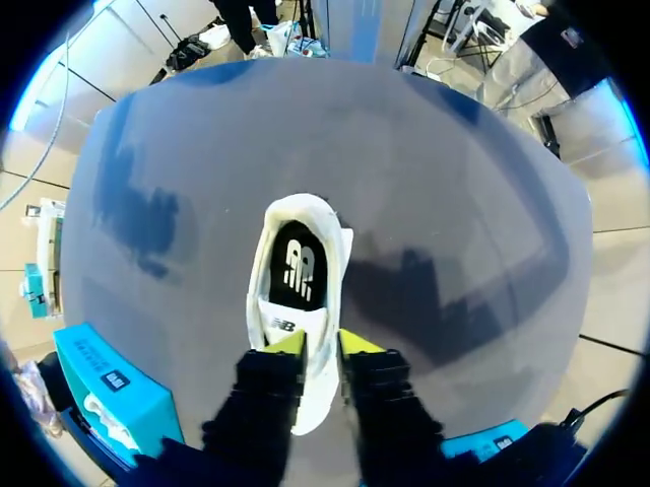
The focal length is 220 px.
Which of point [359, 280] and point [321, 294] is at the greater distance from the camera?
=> I'd go with point [359, 280].
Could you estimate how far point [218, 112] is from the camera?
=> Close to 0.270 m.
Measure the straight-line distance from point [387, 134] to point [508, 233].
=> I get 0.243 m.
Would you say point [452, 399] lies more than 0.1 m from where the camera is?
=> Yep.
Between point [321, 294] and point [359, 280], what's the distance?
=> Around 0.060 m.
